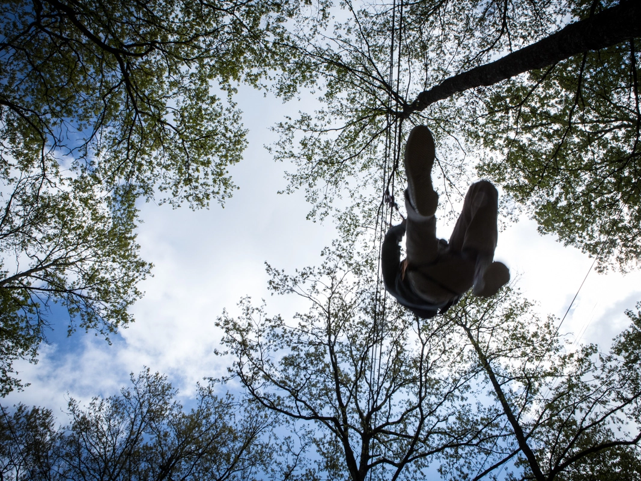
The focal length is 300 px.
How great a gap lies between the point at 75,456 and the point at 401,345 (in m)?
12.5

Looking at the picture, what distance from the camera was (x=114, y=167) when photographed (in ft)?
26.6

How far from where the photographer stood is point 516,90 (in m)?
7.61

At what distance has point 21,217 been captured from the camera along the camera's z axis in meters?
10.4

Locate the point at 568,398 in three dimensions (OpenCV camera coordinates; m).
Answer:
(6.66, 4.25, 7.80)

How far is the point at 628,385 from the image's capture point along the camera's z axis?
25.9 feet

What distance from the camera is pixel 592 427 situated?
357 inches

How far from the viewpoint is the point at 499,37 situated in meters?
5.69

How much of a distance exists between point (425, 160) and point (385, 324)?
302 inches

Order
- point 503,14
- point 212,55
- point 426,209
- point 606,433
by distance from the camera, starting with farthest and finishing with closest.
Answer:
1. point 606,433
2. point 212,55
3. point 503,14
4. point 426,209

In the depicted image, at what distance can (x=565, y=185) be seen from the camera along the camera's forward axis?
833 centimetres

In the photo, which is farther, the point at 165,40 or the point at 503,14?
the point at 165,40

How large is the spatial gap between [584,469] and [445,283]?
402 inches

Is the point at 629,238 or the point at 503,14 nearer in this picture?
the point at 503,14

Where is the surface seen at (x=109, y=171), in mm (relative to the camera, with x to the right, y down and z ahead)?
(-5368, -1771, 8095)

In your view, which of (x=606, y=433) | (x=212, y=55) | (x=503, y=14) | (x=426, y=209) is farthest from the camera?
(x=606, y=433)

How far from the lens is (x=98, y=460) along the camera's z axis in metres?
11.4

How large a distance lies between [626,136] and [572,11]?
145 inches

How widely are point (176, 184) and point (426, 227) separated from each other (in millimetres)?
7508

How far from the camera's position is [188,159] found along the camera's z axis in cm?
817

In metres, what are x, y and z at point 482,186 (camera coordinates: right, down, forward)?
(1.55, -0.51, 2.82)

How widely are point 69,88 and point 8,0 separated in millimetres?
1703

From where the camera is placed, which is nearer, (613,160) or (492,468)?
(492,468)
